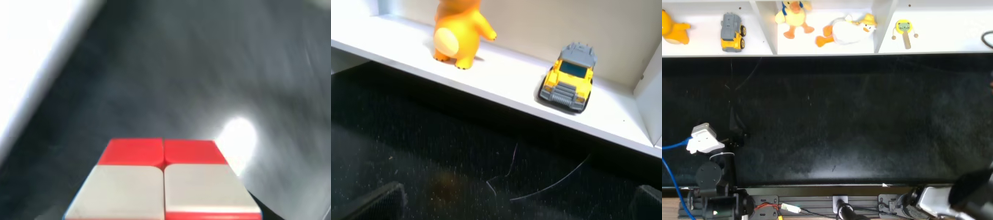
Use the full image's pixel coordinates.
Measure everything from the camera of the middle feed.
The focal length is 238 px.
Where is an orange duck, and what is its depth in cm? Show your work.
Location: (460, 32)
Endpoints: (434, 32), (495, 32)
Size in the image = 495 − 434 = 61 px
Real size ≈ 8.5 cm
Distance = focal length × real size ÷ size in the image = 238 × 8.5 ÷ 61 = 33.2 cm
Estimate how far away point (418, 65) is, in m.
0.330
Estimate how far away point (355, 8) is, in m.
0.434
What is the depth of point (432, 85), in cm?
48.0
